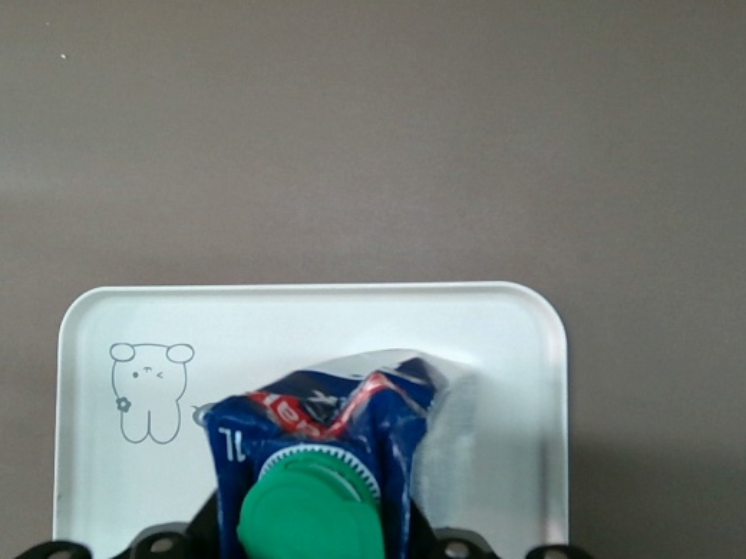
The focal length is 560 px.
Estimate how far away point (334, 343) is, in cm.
32.5
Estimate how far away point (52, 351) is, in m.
0.372
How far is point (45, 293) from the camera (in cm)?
37.6
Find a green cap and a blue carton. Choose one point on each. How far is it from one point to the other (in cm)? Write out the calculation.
Green cap: pixel (313, 535), depth: about 11.6 cm
Blue carton: pixel (326, 427), depth: about 12.7 cm
Offset across the image: about 2.0 cm
Depth offset = 12.7 - 11.6 = 1.1 cm
Straight-line distance = sqrt(offset across the image^2 + depth offset^2) = sqrt(2.0^2 + 1.1^2) = 2.3 cm
